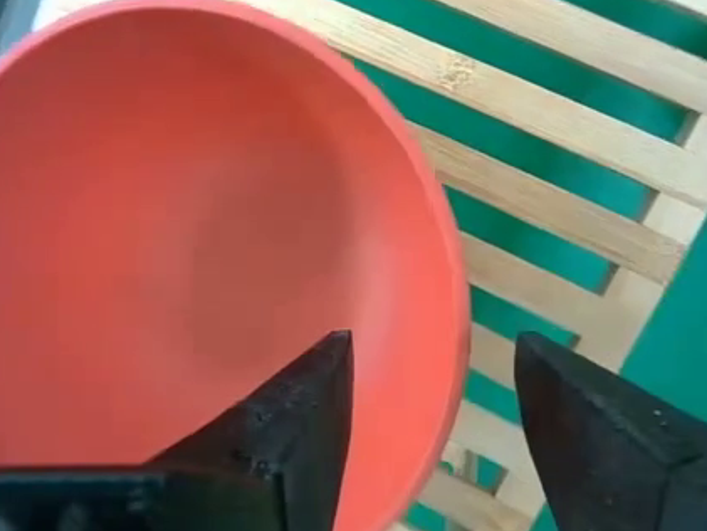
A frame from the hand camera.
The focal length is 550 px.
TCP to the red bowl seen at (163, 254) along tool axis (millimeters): 71
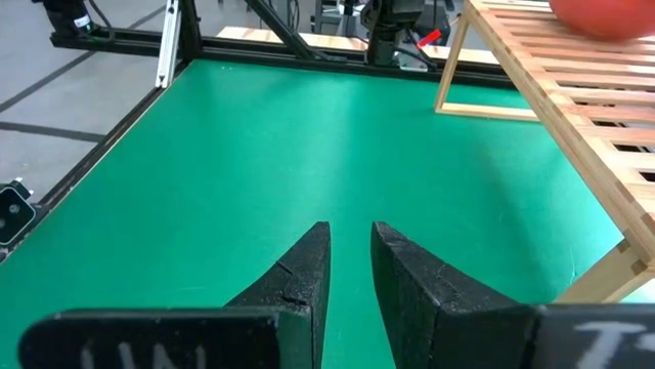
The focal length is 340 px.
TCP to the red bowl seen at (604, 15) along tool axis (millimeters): 261
